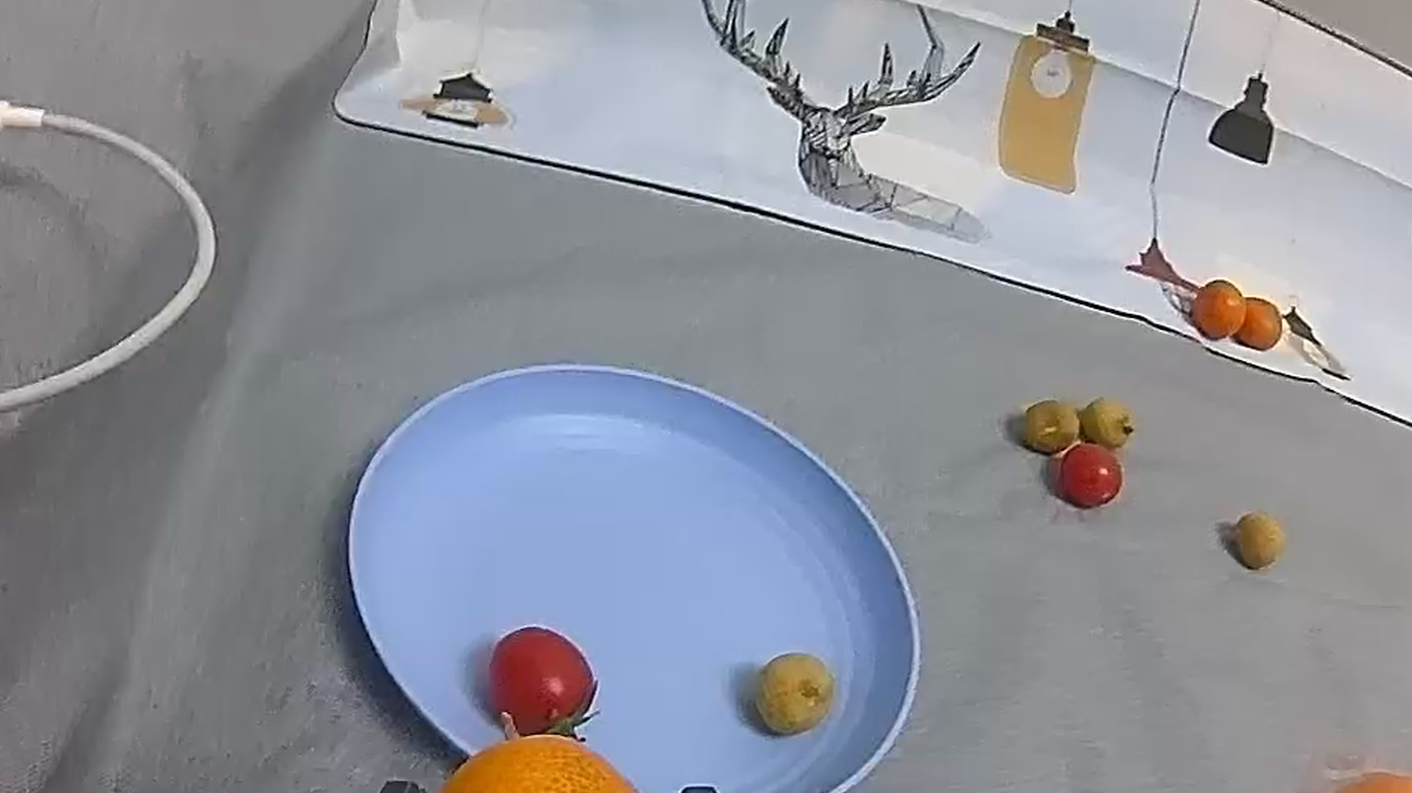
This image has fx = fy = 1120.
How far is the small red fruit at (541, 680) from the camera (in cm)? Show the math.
Actual span ≈ 3.2 cm
Edges: (488, 683), (594, 678)
Span in pixels = √((594 - 488)² + (683 - 678)²) = 106 px
Depth = focal length · actual span / span in pixels = 1120 · 3.2 / 106 = 33.8 cm
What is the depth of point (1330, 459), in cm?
56.9
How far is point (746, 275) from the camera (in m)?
0.55
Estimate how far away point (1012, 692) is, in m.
0.40
